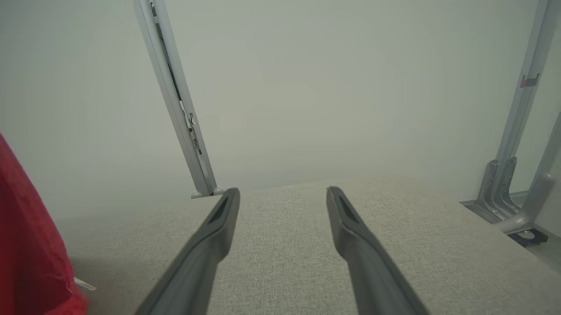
Less than 10 inches from the camera: is that where the grey post located at column 175, row 100 is? Write 1 for yes and 0 for no.
0
Less than 6.3 inches from the camera: is that where the spot at pixel column 426, row 240 is? Write 1 for yes and 0 for no.
0
Less than 1.6 inches from the camera: is that where the spot at pixel column 198, row 273 is? Write 1 for yes and 0 for no.
0
